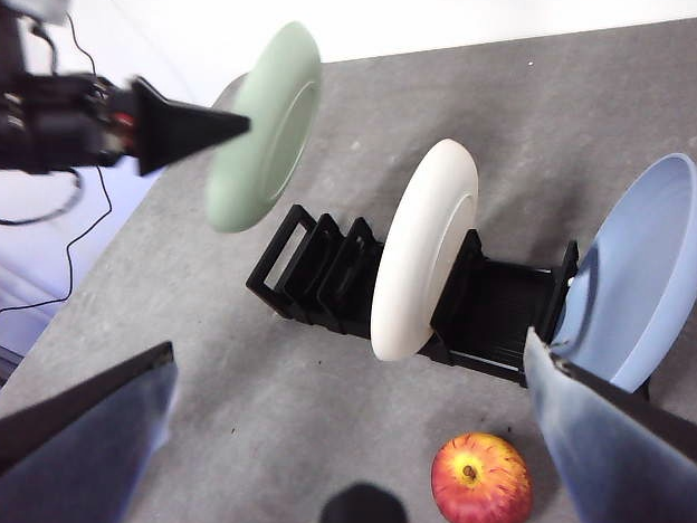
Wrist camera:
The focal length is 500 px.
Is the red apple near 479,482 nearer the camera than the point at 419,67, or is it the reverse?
The red apple near 479,482.

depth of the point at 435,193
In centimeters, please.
Around 36.5 centimeters.

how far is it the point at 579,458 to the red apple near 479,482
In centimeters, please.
Around 5.0 centimeters.

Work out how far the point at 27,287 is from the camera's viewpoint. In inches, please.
Around 52.8 inches.

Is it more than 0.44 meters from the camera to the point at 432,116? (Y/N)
Y.

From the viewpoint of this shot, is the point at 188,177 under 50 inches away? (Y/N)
Y.

